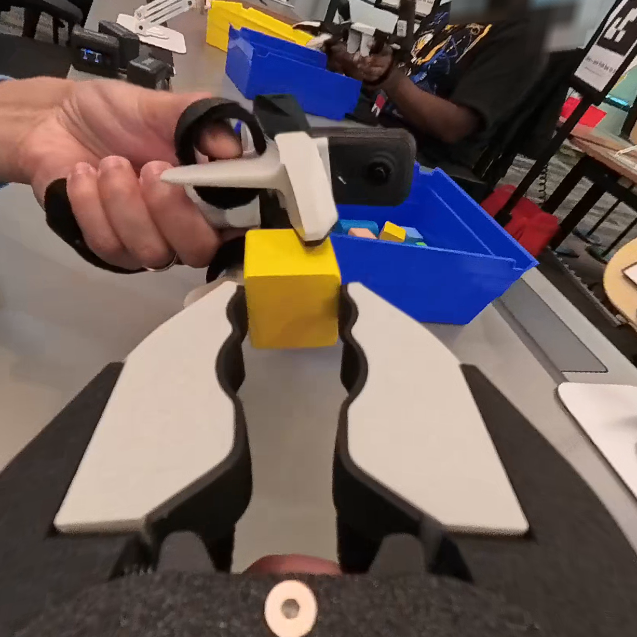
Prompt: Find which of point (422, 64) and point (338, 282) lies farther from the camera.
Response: Point (422, 64).

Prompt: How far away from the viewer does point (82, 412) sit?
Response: 0.078m.

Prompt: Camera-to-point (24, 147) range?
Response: 0.208m.

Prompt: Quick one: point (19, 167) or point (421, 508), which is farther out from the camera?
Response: Point (19, 167).

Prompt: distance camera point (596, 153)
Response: 2.283m.

